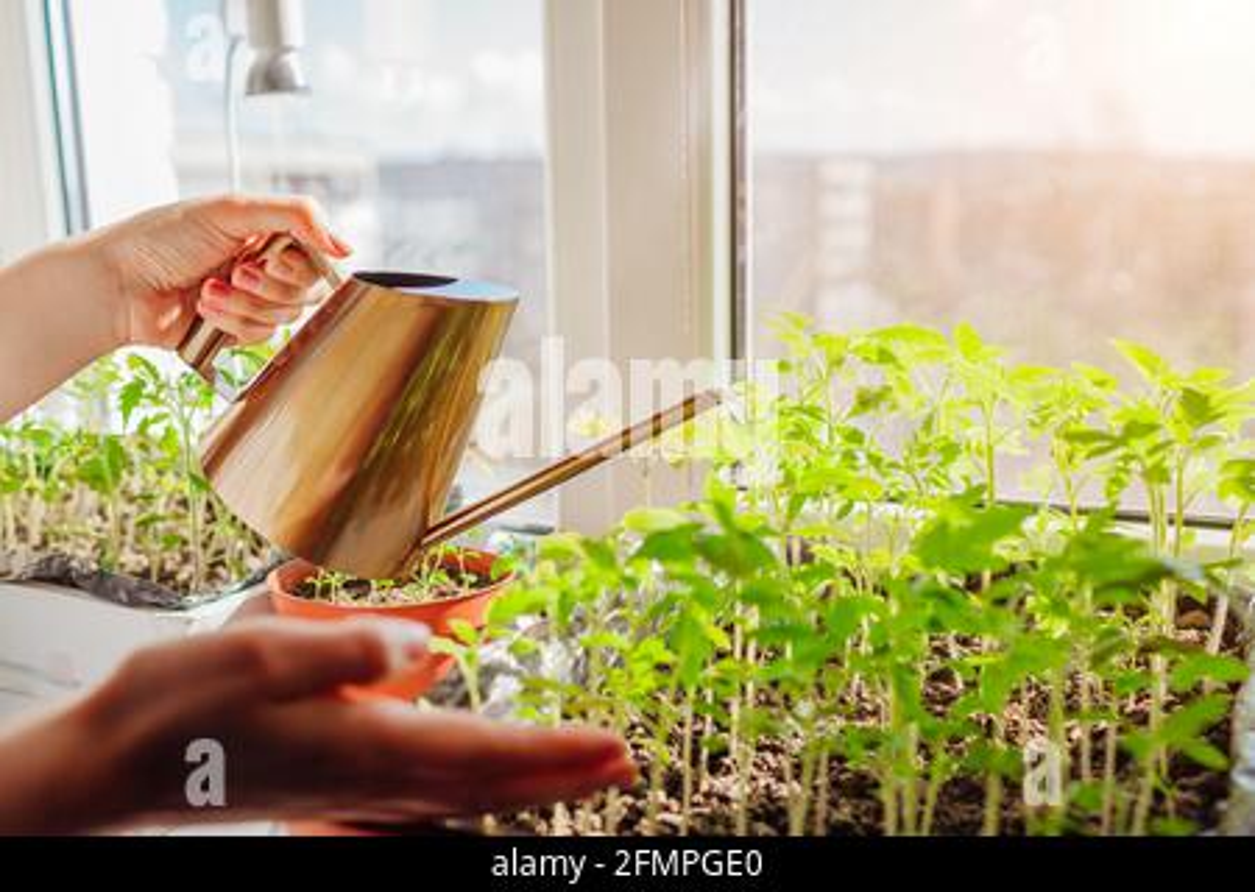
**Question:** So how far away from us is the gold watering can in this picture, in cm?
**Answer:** 95.0 centimeters

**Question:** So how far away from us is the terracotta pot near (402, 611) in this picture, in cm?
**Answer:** 101.8 centimeters

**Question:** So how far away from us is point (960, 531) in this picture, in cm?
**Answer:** 82.8 centimeters

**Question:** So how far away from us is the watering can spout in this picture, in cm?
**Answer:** 95.9 centimeters

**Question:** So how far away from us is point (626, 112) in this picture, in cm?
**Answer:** 121.7 centimeters

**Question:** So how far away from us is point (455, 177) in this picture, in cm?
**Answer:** 140.7 centimeters

